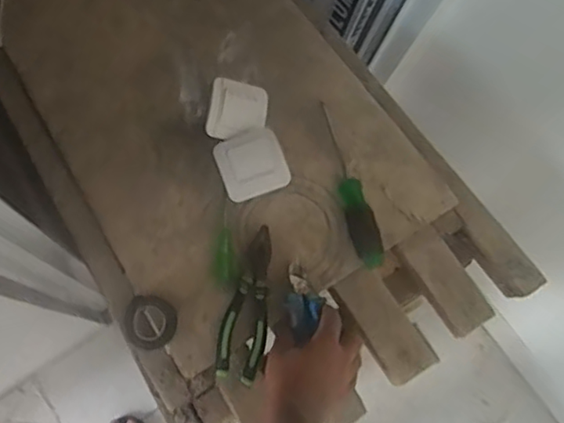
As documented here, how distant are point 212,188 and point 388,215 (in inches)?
8.65

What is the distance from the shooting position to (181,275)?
717mm

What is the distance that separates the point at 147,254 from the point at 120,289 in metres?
0.06

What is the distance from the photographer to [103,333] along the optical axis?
1.28 metres

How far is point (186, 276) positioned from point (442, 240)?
1.036 feet

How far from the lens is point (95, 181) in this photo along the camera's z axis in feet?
2.42

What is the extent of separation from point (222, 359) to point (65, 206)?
27.6cm

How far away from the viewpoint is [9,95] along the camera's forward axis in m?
0.74

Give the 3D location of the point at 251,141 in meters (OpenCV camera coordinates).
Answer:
(-0.040, -0.089, 0.723)

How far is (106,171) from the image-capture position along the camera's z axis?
0.74 meters

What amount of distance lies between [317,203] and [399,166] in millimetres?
115

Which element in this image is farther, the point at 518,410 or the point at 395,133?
the point at 518,410

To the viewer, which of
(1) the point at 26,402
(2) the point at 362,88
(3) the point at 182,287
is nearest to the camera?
(3) the point at 182,287

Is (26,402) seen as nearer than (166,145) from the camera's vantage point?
No

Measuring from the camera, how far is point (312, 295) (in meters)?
0.70

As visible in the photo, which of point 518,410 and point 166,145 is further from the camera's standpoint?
point 518,410

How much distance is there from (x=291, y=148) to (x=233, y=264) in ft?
0.56

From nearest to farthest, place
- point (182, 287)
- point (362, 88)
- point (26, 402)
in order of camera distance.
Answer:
point (182, 287)
point (362, 88)
point (26, 402)

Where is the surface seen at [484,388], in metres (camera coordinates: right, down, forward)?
(0.390, 0.342, 1.326)

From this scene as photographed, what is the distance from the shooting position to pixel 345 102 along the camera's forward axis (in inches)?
30.68

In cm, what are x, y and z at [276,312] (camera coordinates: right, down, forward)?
(-1.1, 11.5, 71.8)

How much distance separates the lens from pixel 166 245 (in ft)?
2.37

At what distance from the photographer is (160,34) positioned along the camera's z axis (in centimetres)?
79.0
